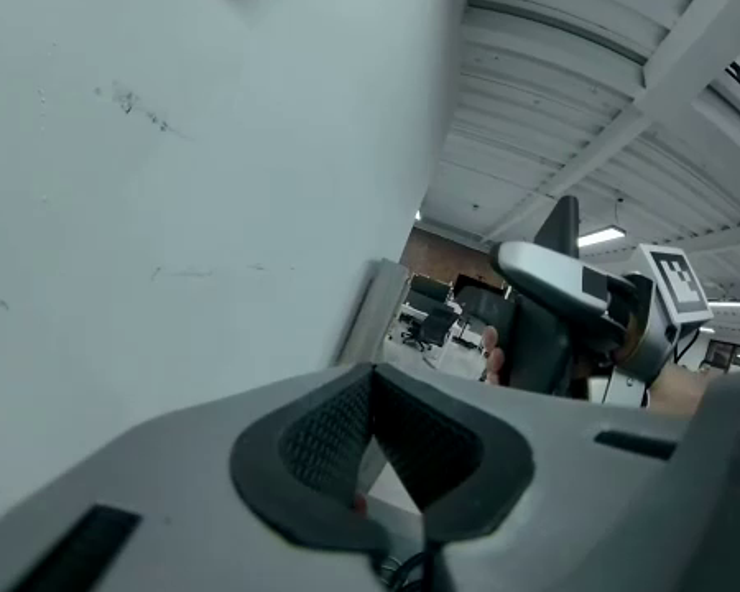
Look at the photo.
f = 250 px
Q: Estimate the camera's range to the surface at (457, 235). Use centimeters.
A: approx. 524 cm
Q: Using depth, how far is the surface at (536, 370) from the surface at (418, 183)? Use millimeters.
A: approx. 1494 mm
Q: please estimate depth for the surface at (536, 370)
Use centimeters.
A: approx. 15 cm
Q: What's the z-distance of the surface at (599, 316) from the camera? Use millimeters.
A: approx. 121 mm
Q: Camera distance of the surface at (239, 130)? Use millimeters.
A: approx. 238 mm
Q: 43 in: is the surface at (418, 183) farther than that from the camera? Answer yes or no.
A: yes
